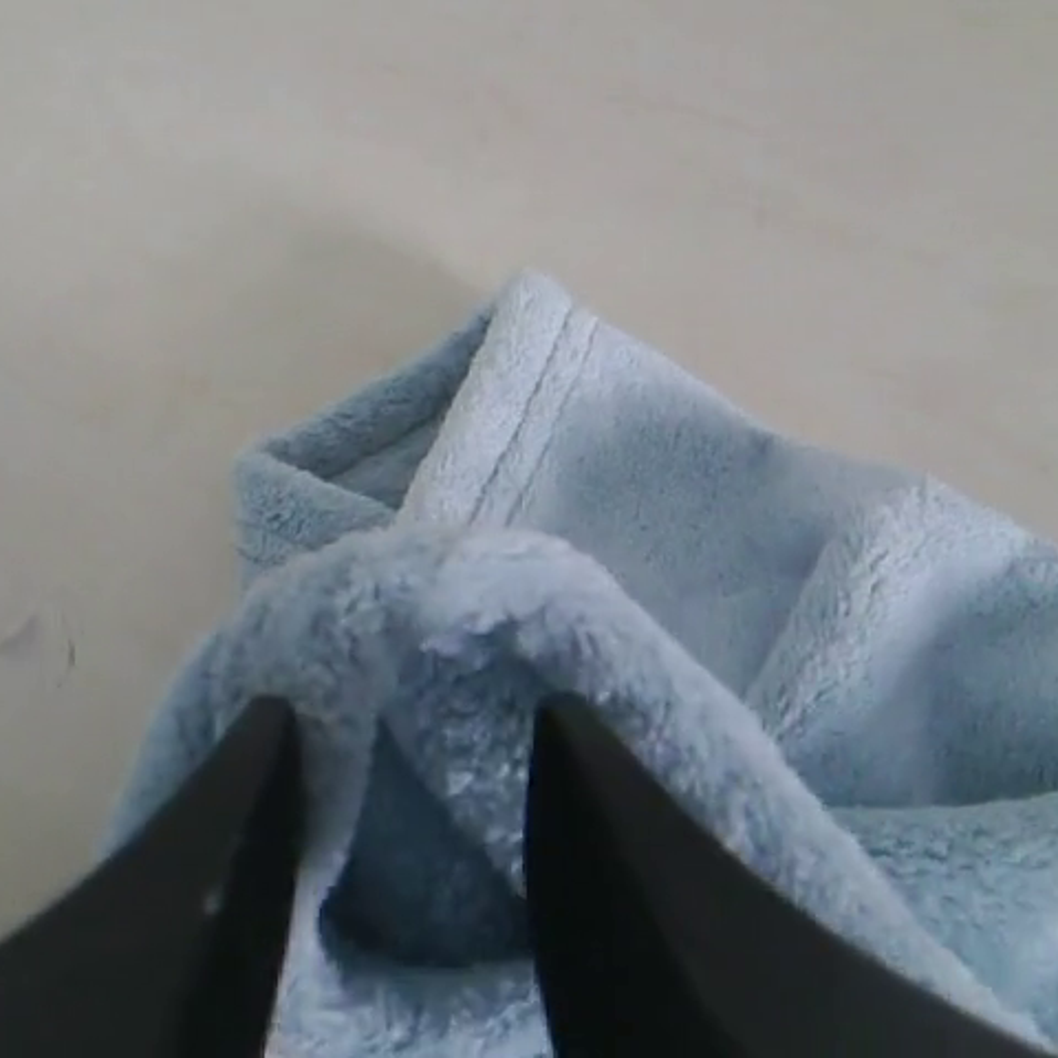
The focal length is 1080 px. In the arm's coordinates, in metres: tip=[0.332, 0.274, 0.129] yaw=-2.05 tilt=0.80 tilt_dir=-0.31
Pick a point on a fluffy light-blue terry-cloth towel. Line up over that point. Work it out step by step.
Fluffy light-blue terry-cloth towel: pixel (871, 677)
Going straight down, the gripper lands at: (515, 882)
Offset right in the picture ≈ 0.070 m
Offset up in the picture ≈ 0.031 m
Picture right, in the arm's axes = (cos(yaw), sin(yaw)) = (cos(-2.05), sin(-2.05)) = (-0.461, -0.887)
Picture up, in the arm's axes = (-sin(yaw), cos(yaw)) = (0.887, -0.461)
Move = offset right × picture right + offset up × picture up = 0.070 × (-0.461, -0.887) + 0.031 × (0.887, -0.461) = (-0.005, -0.076) m
Goal = tip + move = (0.332, 0.274) + (-0.005, -0.076) = (0.327, 0.198) m
Distance to move = √((-0.005)² + (-0.076)²) = 0.076 m
Lined up already (within 0.02 m)? 0.076 ≥ 0.02, so no
